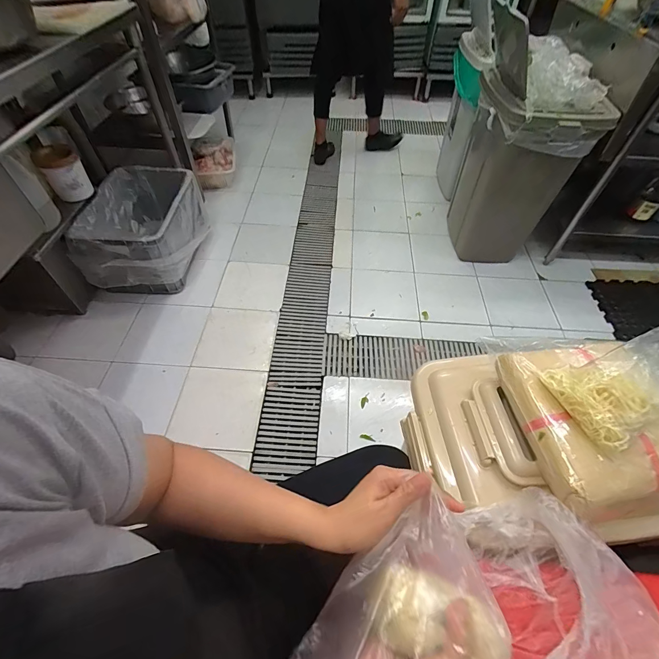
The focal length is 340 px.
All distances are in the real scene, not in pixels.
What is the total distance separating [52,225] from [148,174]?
0.553m

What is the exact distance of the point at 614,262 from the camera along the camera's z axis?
1748 mm

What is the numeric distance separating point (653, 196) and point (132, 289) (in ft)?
7.912

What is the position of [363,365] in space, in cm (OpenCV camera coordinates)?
(13.6, 14.5, 135.7)

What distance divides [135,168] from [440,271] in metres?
1.601

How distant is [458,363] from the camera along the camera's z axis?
66.6cm

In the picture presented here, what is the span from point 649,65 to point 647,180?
564 millimetres

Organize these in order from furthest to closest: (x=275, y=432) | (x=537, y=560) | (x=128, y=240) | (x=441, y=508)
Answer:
(x=128, y=240)
(x=275, y=432)
(x=537, y=560)
(x=441, y=508)

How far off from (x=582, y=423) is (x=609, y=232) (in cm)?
172.9

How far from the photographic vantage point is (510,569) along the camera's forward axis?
0.466 meters

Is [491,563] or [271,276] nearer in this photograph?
[491,563]

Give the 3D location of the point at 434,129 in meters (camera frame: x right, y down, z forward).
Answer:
(0.766, -1.460, 2.464)

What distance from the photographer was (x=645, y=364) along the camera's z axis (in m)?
0.432

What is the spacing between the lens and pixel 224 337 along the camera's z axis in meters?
1.429

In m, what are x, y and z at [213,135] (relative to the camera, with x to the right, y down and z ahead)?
(-0.770, -1.289, 2.245)

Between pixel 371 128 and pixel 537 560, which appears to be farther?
pixel 371 128

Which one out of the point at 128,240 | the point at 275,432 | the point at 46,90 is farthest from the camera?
the point at 46,90

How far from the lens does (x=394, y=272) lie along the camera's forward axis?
5.498 feet

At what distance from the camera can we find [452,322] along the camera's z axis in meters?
1.482

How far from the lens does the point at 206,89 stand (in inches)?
78.19

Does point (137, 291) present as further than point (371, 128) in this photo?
No

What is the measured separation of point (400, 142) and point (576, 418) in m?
2.416

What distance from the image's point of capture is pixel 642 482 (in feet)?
1.415
